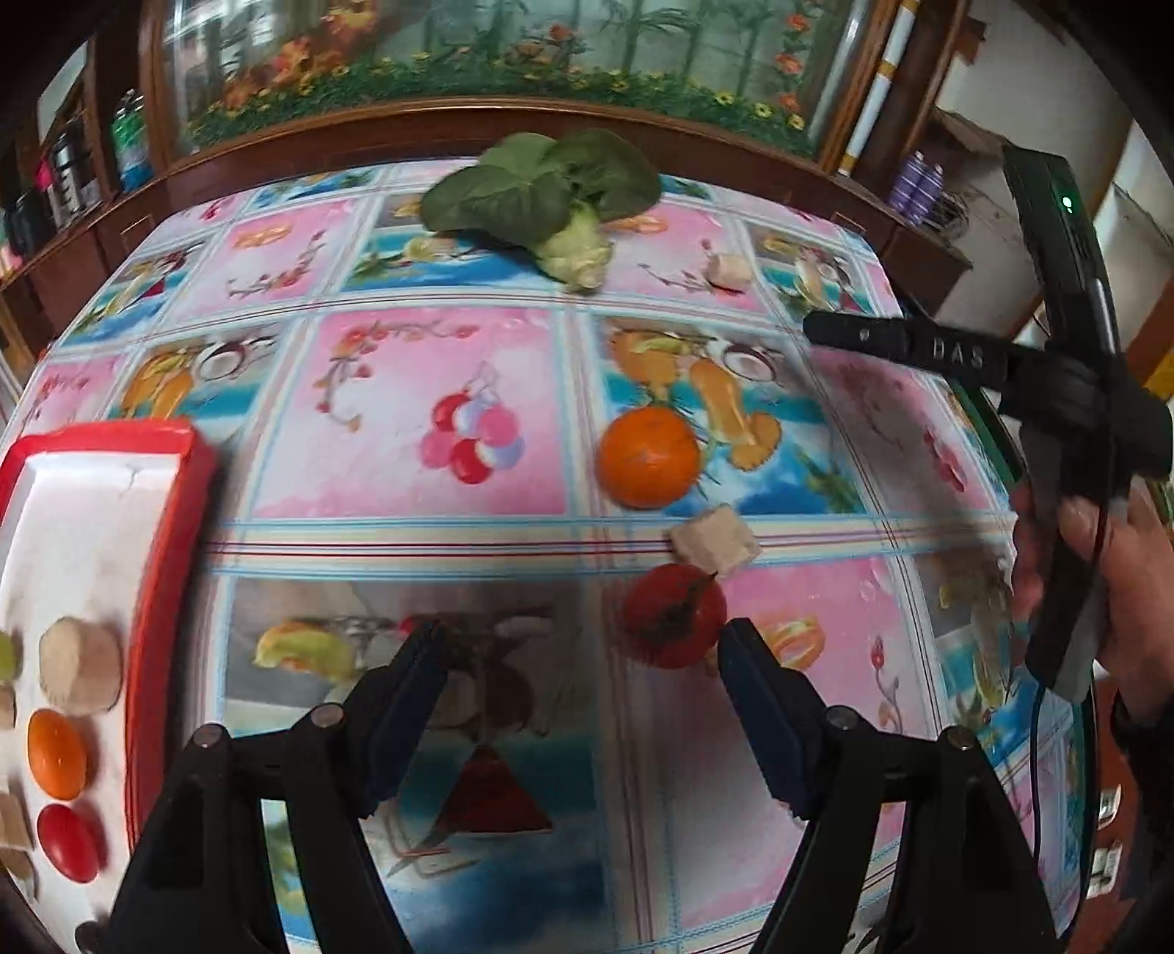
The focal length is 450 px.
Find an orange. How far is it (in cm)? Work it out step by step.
Position in the image: (646, 455)
Edges: (596, 457), (701, 457)
Span in pixels = 701 − 596 = 105 px
Real span ≈ 3.5 cm
Depth = focal length × real span / span in pixels = 450 × 3.5 / 105 = 15.0 cm
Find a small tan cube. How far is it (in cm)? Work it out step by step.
Position in the image: (715, 541)
Edges: (700, 514), (729, 572)
Span in pixels = √((729 − 700)² + (572 − 514)²) = 65 px
Real span ≈ 2.0 cm
Depth = focal length × real span / span in pixels = 450 × 2.0 / 65 = 13.8 cm
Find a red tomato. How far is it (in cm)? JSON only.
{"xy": [682, 601], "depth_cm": 12.3}
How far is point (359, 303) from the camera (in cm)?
20.5
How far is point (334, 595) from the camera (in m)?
0.13
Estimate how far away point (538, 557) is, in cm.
14.8
